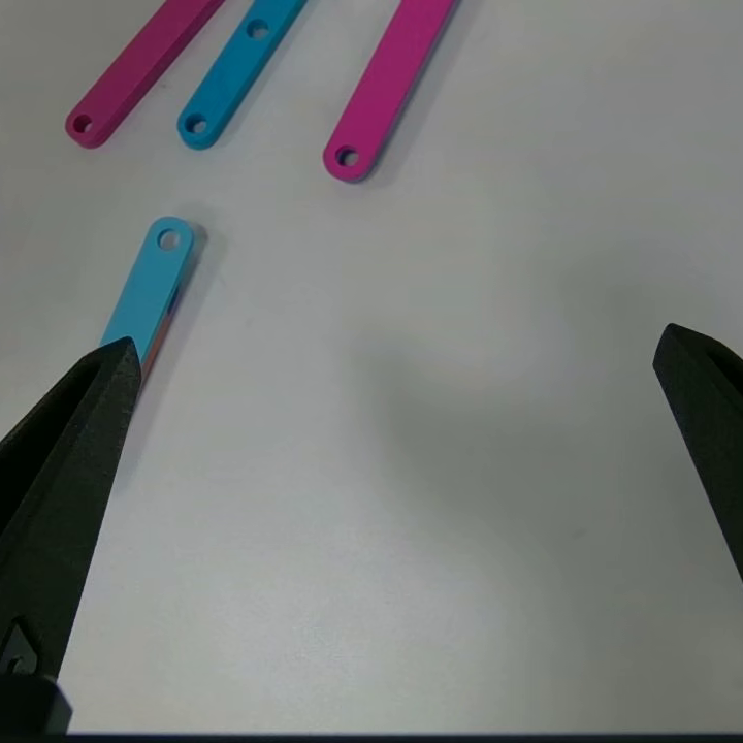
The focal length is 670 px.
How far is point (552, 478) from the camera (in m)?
0.25
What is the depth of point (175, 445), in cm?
27.2
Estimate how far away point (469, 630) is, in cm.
24.4
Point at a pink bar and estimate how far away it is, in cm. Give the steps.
Position in the image: (389, 78)
Edge pixels: (363, 72), (408, 95)
Apparent size = √((408 − 363)² + (95 − 72)²) = 51 px
Real size ≈ 2.1 cm
Depth = focal length × real size ÷ apparent size = 670 × 2.1 ÷ 51 = 27.6 cm
